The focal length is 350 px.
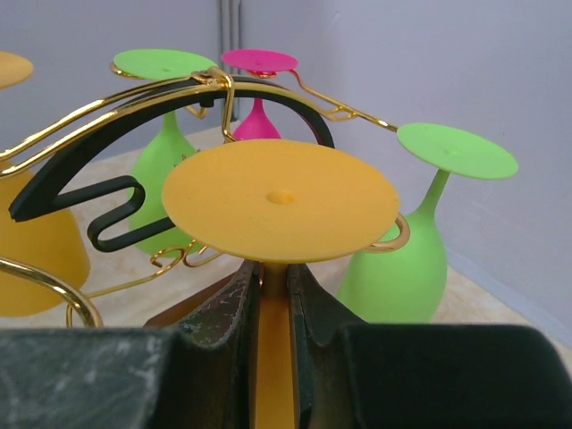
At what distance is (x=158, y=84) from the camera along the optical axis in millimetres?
176

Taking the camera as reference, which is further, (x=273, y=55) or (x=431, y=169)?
(x=431, y=169)

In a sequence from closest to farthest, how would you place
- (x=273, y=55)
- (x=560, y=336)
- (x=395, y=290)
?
(x=395, y=290) → (x=273, y=55) → (x=560, y=336)

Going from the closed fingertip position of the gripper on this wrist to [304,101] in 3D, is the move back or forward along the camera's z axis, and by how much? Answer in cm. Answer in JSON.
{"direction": "forward", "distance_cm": 8.5}

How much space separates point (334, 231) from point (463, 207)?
17.98 inches

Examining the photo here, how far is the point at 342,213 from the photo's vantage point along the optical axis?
0.346ft

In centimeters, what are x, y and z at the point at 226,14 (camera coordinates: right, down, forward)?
(-11.7, -39.9, 68.4)

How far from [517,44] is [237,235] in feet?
1.398

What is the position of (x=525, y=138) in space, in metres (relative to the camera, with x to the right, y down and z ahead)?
(0.276, -0.091, 0.398)

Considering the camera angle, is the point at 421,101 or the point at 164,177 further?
the point at 421,101

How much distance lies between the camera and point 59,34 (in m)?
0.545

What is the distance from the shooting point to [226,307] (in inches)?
3.57

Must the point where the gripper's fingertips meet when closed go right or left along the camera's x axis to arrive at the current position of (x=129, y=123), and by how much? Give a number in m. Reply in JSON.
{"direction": "left", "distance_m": 0.071}

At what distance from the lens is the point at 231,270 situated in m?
0.459

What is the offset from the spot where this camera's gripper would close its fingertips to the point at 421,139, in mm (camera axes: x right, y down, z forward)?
(90, -70, 73)

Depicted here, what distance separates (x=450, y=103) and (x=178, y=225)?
1.488ft

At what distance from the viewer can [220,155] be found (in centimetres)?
13.2

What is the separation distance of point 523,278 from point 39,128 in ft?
2.575

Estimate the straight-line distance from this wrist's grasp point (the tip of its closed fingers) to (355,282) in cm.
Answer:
14.5

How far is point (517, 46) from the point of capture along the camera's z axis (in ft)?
1.222

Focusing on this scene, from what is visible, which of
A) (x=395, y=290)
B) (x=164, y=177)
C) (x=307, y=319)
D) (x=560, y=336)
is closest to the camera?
(x=307, y=319)

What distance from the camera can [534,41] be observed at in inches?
14.18

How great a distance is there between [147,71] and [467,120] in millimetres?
383

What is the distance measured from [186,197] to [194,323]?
4.1cm

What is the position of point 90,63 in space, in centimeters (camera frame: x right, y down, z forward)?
(-33.4, -26.4, 59.3)

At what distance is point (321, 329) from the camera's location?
0.249ft

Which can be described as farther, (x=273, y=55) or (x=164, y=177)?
(x=273, y=55)
